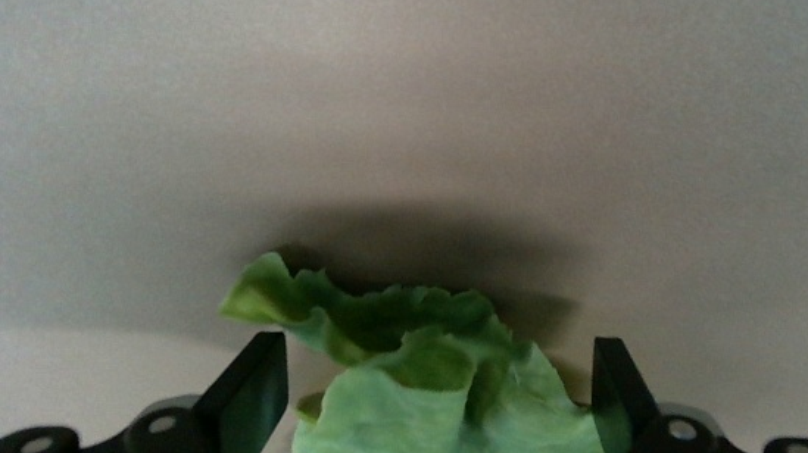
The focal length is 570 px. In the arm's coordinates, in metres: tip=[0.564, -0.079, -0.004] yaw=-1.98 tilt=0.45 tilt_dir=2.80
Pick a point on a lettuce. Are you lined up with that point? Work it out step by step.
Lettuce: at (443, 403)
Going straight down, the gripper lands at: (439, 368)
Offset right in the image ≈ 0.003 m
Offset up in the image ≈ 0.021 m, ignoring height (the point only appears below the landing spot because of the viewpoint)
Image right, in the arm's axes = (cos(yaw), sin(yaw)) = (cos(-1.98), sin(-1.98)) = (-0.398, -0.917)
Image up, in the arm's axes = (-sin(yaw), cos(yaw)) = (0.917, -0.398)
Move = offset right × image right + offset up × image up = 0.003 × (-0.398, -0.917) + 0.021 × (0.917, -0.398) = (0.018, -0.011) m
Target = tip + move = (0.564, -0.079) + (0.018, -0.011) = (0.582, -0.090) m
Distance to move = √(0.018² + (-0.011)²) = 0.021 m
Lined up (within 0.02 m)? 0.021 ≥ 0.02, so no
